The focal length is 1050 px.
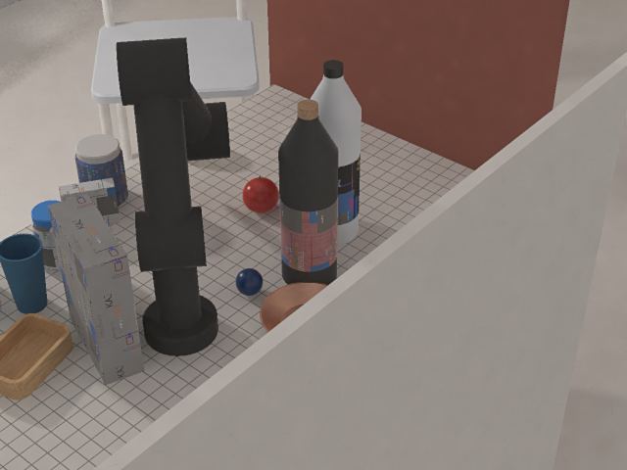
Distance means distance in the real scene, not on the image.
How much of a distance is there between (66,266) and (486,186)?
23.43 inches

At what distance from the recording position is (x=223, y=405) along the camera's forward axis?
3.530ft

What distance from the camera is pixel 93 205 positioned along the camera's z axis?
1468 mm

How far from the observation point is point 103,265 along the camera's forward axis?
1370 millimetres

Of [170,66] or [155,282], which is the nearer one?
[170,66]

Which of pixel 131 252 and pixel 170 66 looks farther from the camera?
pixel 131 252

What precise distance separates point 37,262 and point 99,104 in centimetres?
125.7

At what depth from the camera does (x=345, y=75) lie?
2011 mm

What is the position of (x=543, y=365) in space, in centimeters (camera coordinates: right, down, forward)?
(40.5, 23.0, 185.7)

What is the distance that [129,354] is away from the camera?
4.854 ft

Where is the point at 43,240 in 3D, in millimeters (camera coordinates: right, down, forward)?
(-422, 8, 1648)

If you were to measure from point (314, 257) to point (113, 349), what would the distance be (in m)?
0.34

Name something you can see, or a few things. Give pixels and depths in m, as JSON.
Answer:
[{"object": "ball", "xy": [249, 281], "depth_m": 1.612}, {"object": "box", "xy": [97, 288], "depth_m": 1.386}]

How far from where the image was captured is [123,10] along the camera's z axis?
13.584 feet

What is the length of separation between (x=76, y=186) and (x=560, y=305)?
33.02 inches

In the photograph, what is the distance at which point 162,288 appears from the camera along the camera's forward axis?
1487 millimetres

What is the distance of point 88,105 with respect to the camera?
3.57 meters

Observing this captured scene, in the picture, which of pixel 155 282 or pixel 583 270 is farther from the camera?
pixel 583 270
